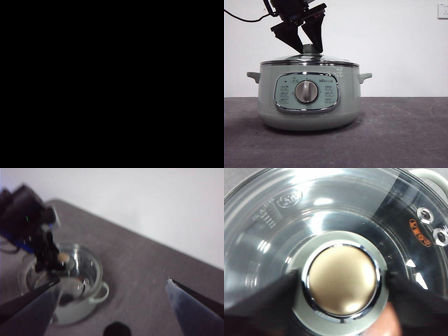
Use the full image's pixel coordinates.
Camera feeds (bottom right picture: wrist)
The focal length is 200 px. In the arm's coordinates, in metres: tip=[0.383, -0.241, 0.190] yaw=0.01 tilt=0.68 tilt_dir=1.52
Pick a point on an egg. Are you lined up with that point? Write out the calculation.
Egg: pixel (389, 327)
Going straight down, the gripper lands at: (342, 273)
Gap right in the picture ≈ 0.038 m
Gap up in the picture ≈ -0.036 m
Picture right, in the arm's axes = (cos(yaw), sin(yaw)) = (cos(0.01), sin(0.01)) = (1.000, 0.010)
Picture up, in the arm's axes = (-sin(yaw), cos(yaw)) = (-0.010, 1.000)
Move = gap right × picture right + gap up × picture up = 0.038 × (1.000, 0.010) + (-0.036) × (-0.010, 1.000) = (0.038, -0.036) m
Target = tip + move = (0.383, -0.241) + (0.038, -0.036) = (0.421, -0.277) m
Distance to move = √(0.038² + (-0.036)²) = 0.052 m
Lined up (within 0.02 m)? 0.052 ≥ 0.02, so no
